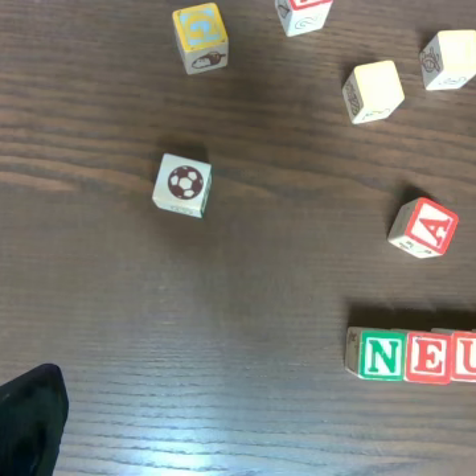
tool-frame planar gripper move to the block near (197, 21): 4.7 centimetres left, then 7.7 centimetres up.
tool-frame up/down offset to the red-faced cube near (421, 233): 4.7 centimetres down.
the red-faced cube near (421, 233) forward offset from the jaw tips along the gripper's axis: 18.0 centimetres.
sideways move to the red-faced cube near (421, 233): 9.8 centimetres right.
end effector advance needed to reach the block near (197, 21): 24.1 centimetres.
